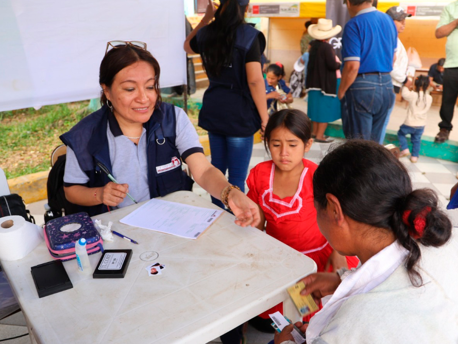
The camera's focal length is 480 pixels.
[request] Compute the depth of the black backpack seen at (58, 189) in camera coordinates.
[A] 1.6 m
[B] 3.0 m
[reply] A
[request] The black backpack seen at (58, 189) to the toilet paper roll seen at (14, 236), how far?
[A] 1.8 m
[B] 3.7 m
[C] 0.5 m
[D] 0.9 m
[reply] C
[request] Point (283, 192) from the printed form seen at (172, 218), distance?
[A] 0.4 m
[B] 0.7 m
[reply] A
